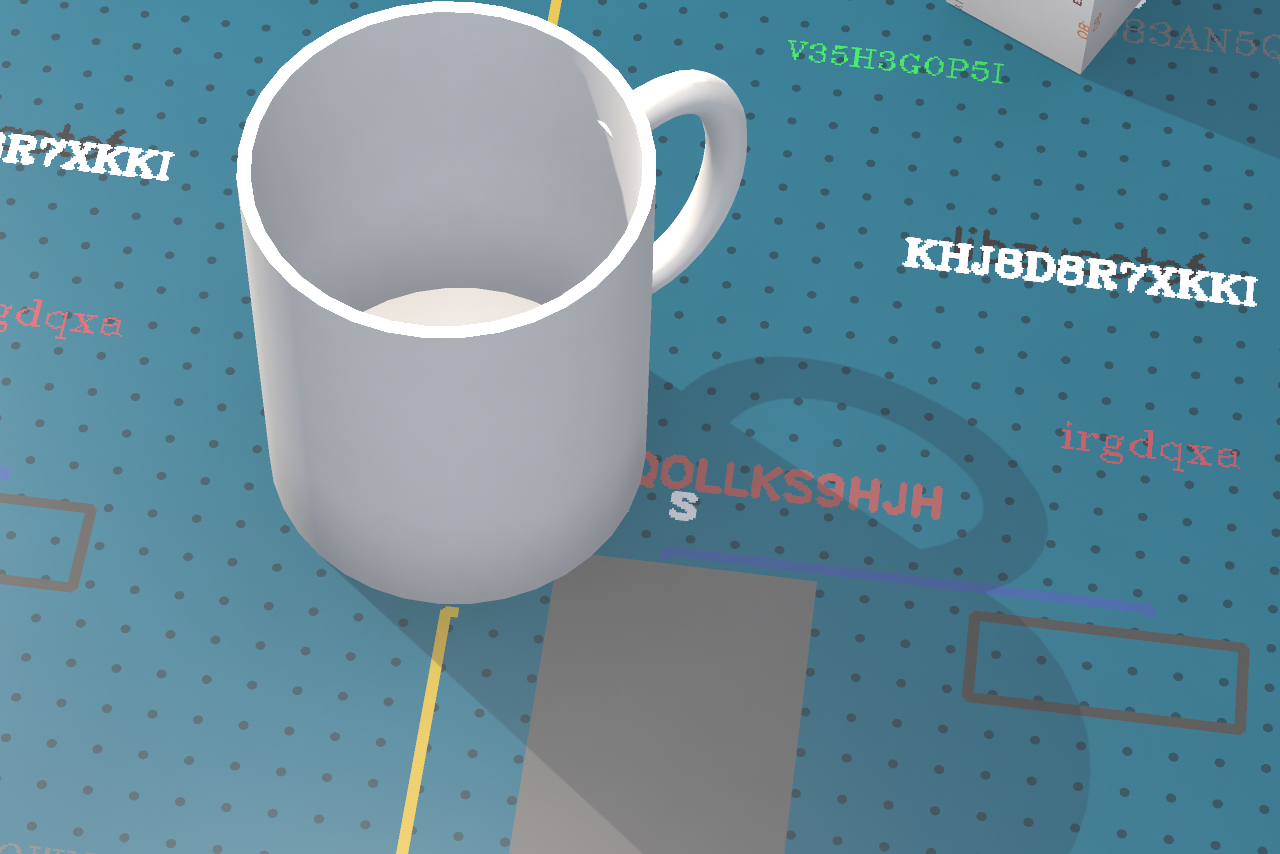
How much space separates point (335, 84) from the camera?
842 millimetres

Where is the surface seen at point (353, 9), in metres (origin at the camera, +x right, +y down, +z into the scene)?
(-0.074, -0.108, 0.976)

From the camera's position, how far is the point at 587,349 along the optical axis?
81.3 cm

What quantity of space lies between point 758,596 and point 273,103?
166 mm

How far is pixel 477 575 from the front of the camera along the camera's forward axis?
2.855 ft

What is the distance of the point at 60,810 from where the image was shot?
849 millimetres

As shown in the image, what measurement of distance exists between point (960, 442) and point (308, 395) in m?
0.17

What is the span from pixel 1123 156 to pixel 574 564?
18.5 cm

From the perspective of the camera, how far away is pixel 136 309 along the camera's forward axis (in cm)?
92.4

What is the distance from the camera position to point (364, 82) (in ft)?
2.78

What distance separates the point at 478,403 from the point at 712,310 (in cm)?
13.1

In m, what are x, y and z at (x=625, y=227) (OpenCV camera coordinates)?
(-0.003, -0.046, 0.858)

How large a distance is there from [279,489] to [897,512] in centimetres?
14.7

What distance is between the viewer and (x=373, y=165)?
0.88 meters

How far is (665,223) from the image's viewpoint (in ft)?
3.09

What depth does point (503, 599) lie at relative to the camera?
881mm

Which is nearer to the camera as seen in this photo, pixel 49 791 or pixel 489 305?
pixel 49 791

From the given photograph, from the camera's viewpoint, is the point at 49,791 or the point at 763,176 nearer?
the point at 49,791

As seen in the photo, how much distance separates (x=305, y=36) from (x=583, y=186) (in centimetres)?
13.4

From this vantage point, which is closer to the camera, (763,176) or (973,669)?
(973,669)

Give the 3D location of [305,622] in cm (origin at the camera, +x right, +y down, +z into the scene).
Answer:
(-7.8, 4.6, 87.7)
